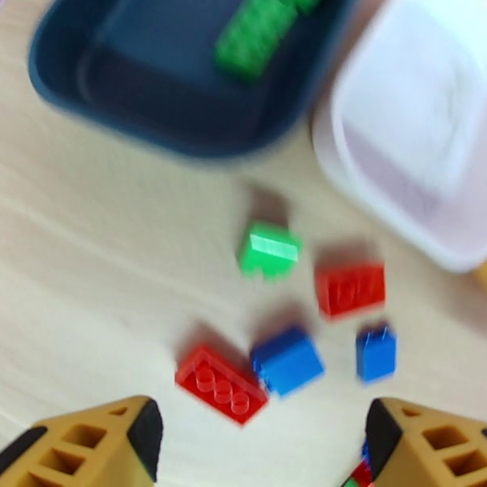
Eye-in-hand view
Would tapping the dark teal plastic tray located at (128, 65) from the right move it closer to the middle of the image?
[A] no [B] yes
[A] no

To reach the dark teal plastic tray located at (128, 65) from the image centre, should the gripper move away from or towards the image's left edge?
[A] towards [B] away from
[A] towards

